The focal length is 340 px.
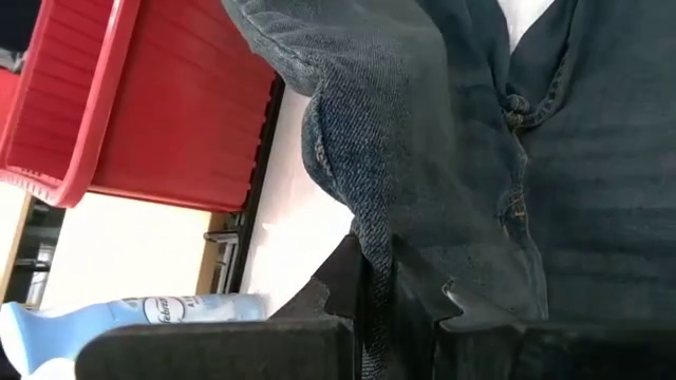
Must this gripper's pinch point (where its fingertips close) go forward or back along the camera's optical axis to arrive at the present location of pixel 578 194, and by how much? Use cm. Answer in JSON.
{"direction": "forward", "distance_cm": 12.5}

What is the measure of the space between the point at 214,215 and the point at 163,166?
0.139 m

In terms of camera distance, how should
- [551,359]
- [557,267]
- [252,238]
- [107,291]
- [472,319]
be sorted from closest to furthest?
[551,359] < [472,319] < [557,267] < [252,238] < [107,291]

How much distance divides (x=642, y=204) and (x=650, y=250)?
2.9cm

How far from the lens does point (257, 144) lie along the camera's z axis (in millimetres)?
475

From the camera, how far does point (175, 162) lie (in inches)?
15.52

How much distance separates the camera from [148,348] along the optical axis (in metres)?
0.036

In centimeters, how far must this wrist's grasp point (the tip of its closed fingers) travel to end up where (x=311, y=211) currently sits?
29.2

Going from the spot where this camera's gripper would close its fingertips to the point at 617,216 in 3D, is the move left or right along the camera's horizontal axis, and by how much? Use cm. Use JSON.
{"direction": "right", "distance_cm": 17.0}

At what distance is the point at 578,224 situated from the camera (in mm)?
231

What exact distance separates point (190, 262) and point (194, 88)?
270mm

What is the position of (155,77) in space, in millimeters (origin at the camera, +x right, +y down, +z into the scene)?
(-199, -124, 364)

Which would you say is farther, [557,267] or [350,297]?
[557,267]

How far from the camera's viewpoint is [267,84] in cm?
47.6

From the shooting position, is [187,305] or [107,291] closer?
[187,305]

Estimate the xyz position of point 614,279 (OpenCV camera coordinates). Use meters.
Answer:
(0.174, 0.055, 0.216)

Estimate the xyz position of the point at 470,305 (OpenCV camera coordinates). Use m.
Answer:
(0.024, 0.021, 0.063)

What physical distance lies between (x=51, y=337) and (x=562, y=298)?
392mm

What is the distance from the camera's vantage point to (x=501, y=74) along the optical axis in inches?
10.53

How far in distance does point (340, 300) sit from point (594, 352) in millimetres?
40

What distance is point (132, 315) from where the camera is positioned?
0.324m

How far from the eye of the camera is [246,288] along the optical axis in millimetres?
445

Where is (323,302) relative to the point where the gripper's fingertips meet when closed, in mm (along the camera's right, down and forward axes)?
(-13, 2, -45)

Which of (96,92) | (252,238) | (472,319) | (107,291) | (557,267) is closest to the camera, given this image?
(472,319)

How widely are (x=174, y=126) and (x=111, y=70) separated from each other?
8.1cm

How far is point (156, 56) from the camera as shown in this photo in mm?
362

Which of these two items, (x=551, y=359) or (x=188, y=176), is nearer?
(x=551, y=359)
